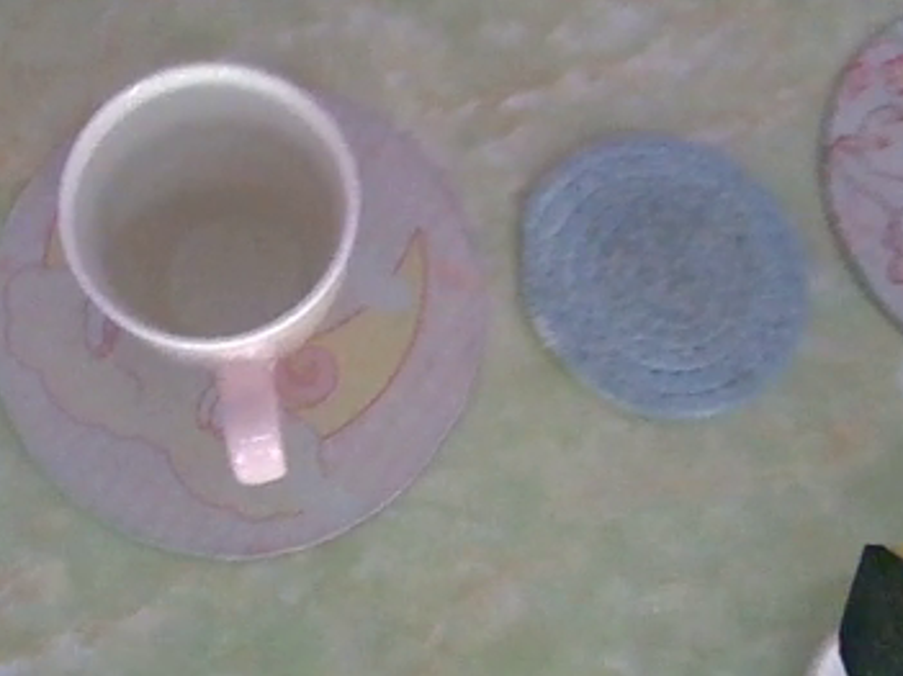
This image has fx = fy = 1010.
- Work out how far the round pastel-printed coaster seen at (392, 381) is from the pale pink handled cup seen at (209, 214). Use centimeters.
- 9.1 centimeters.
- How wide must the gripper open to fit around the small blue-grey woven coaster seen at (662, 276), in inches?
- 4.2 inches.
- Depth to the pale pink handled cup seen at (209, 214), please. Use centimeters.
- 37.8 centimeters.
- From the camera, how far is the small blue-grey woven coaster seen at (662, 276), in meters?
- 0.373 meters.
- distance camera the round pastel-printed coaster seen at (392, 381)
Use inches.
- 14.2 inches.
